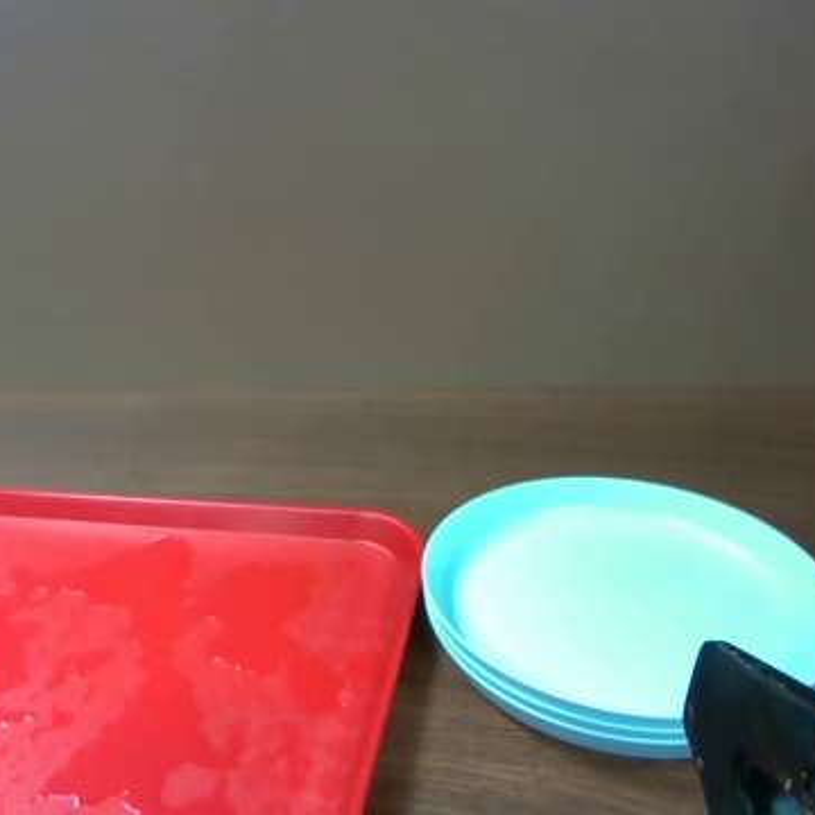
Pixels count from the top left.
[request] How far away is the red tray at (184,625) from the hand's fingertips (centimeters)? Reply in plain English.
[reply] Measured at the fingertips, my distance to the red tray at (184,625) is 31.7 cm.
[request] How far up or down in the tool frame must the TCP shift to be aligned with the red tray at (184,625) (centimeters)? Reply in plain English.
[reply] The up/down move of the end effector in its own frame that lines it up with the red tray at (184,625) is 19.8 cm down.
